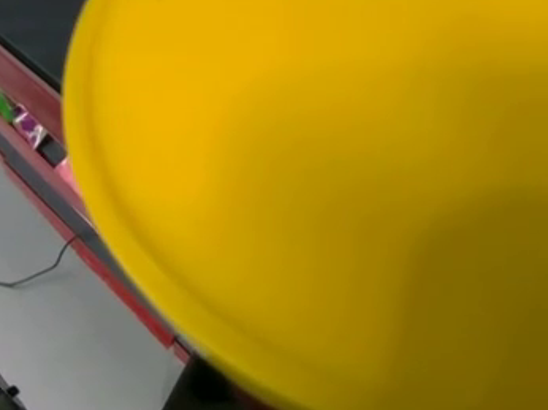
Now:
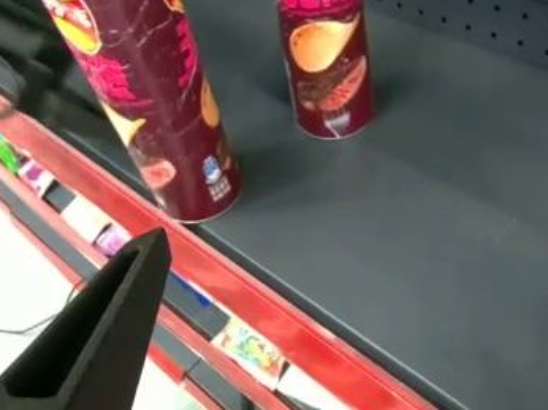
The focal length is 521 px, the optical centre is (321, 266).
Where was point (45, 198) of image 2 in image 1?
[39, 150]
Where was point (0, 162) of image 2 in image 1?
out of view
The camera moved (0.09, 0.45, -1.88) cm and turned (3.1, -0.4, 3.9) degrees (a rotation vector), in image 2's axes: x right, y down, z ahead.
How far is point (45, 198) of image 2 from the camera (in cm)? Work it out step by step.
In image 1: (39, 150)
Lens distortion: small
Corrected for the turn = (39, 150) rotated by (-3.1, 0.4, -3.9) degrees = (40, 199)
Shift in x = 40 - 45 = -5 px, too small to triangulate
Estimated depth ≈ 99.9 cm
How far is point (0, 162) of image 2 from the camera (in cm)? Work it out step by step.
In image 1: out of view, so can't triangulate
Estimated depth ≈ 103.5 cm
